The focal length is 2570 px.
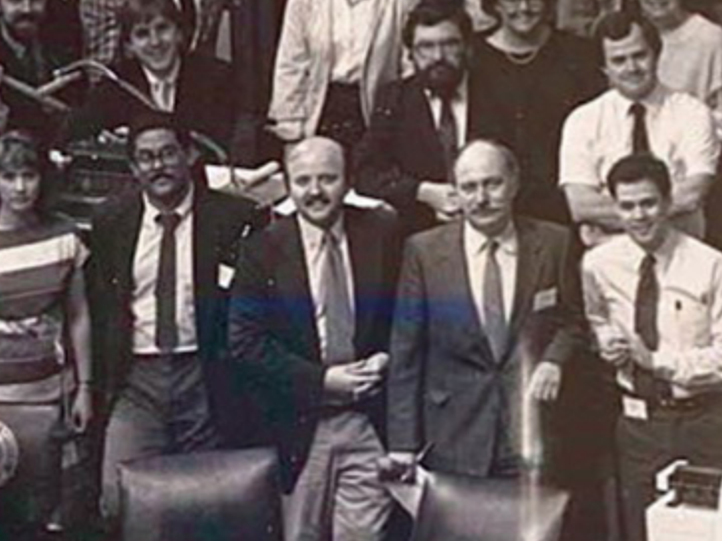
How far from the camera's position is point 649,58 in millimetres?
5468

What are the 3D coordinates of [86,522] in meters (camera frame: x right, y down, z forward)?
(-0.66, 0.60, 6.22)

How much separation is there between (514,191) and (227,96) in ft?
2.40

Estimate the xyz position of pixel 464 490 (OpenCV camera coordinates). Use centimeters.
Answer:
(23, 49, 576)

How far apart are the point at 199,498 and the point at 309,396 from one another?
0.38m

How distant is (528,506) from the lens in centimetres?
570

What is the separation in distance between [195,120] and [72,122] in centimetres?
33

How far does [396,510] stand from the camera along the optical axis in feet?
19.2

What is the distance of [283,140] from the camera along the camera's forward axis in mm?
5877

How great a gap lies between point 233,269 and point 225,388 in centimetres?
28

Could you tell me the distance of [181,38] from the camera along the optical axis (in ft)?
19.4

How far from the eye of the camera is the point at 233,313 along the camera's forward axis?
19.7 ft

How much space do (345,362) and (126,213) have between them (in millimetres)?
655

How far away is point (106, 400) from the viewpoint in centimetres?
617

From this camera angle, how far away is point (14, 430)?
631 centimetres

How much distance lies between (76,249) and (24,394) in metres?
0.40

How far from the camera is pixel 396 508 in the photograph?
5862 millimetres

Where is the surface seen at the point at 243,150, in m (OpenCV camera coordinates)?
(-0.27, -0.28, 5.92)
